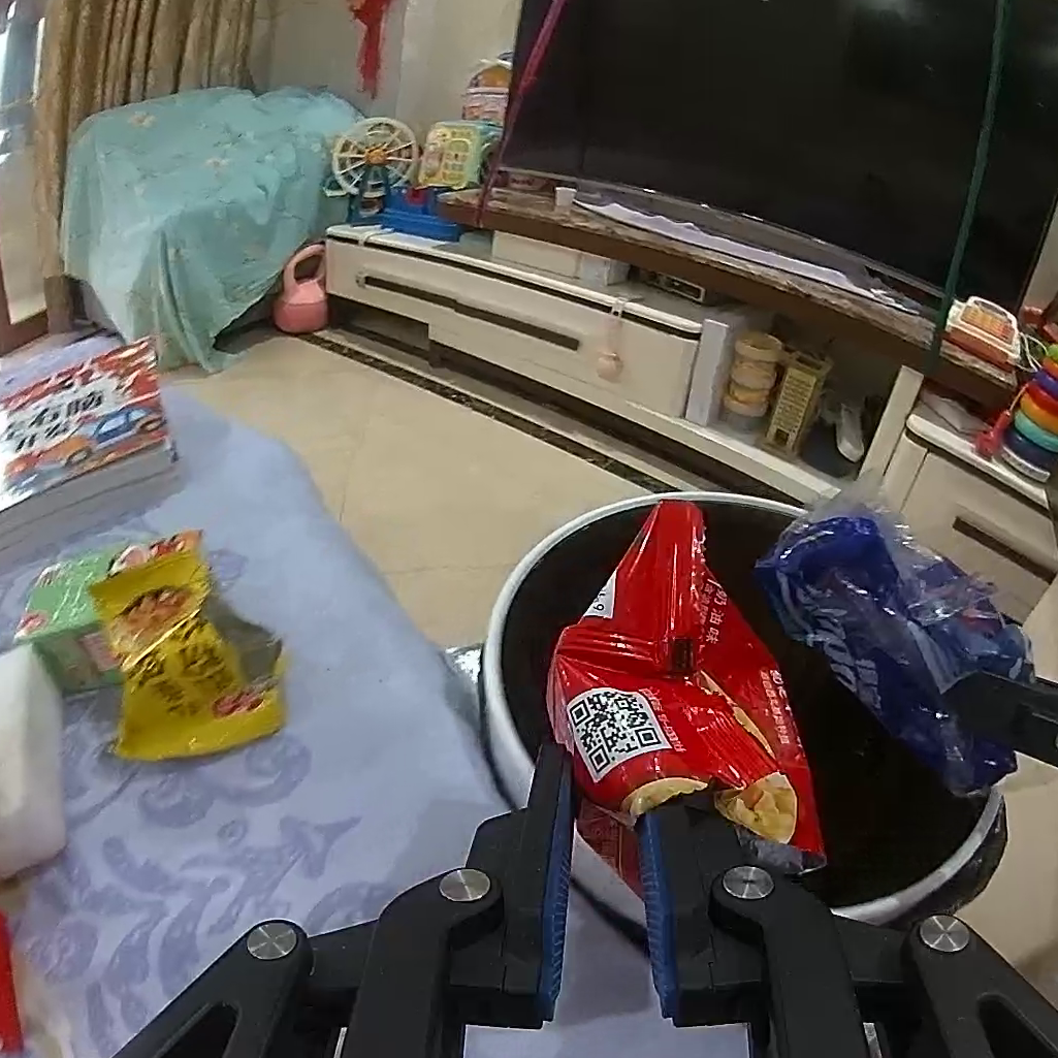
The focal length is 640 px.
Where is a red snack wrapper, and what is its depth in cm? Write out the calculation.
Position in the image: (665, 693)
Endpoints: (554, 734), (778, 672)
Size in the image = sqrt((778 - 554)**2 + (734 - 672)**2) = 232 px
Actual size ~ 4.6 cm
Distance = focal length * actual size / size in the image = 640 * 4.6 / 232 = 12.7 cm
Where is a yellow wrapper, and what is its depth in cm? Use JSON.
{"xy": [200, 674], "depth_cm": 16.0}
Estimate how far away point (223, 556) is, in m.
0.242
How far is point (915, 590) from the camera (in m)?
0.155
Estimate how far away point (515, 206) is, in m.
1.134
